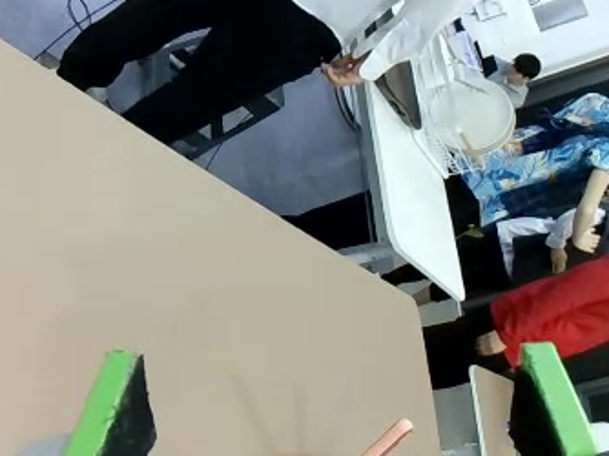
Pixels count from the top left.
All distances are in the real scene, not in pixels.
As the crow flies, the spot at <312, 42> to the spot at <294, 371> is 0.7 m.
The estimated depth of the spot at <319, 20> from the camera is 1.2 m.
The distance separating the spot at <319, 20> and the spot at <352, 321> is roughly 0.6 m.
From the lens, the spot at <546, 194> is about 2.1 m away.
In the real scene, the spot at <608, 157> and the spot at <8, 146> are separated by 1.9 m, point to point.
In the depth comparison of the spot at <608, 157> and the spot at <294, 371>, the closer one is the spot at <294, 371>.
